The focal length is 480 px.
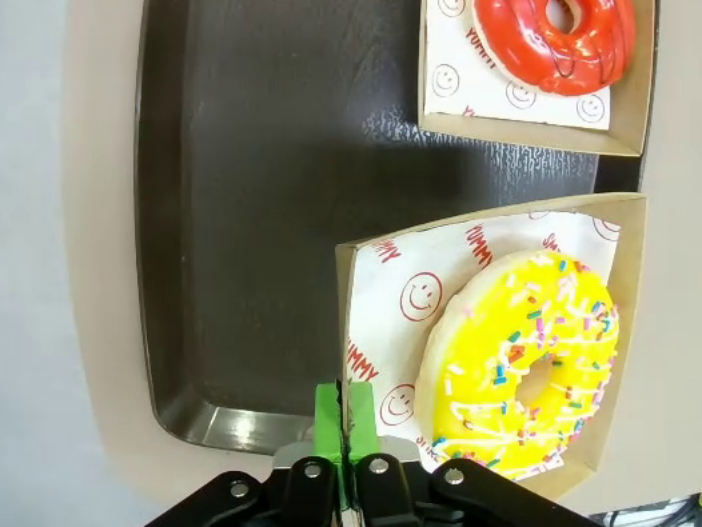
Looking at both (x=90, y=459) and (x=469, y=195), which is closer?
(x=469, y=195)

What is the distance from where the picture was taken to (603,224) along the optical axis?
0.17m

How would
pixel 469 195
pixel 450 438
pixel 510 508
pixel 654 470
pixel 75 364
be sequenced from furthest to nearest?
pixel 654 470 > pixel 75 364 > pixel 469 195 > pixel 450 438 > pixel 510 508

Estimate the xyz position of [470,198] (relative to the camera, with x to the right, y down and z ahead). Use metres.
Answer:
(0.071, -0.039, 0.280)

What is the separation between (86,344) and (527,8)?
35.3cm

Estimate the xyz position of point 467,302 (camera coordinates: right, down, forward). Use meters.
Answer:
(0.037, 0.012, 0.151)

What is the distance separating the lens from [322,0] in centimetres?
24.4

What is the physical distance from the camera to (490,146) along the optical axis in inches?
10.62

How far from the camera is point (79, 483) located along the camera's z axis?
36.6cm

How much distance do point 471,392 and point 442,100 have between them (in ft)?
0.54

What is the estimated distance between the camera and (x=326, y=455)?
114 mm

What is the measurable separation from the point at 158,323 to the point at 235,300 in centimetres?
5.3

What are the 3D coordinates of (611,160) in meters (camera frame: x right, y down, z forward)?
(0.160, -0.063, 0.263)

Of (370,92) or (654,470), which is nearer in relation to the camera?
(370,92)

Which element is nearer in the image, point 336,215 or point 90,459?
point 336,215

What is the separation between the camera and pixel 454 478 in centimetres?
9.9

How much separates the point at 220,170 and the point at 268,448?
7.54 inches

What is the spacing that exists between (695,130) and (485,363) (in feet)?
0.86

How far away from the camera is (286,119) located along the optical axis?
0.871 ft

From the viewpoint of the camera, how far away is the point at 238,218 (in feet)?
0.93

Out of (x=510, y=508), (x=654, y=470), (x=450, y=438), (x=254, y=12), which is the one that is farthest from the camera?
(x=654, y=470)

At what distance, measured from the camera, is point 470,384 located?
156 mm

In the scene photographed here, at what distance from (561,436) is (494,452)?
0.098 ft
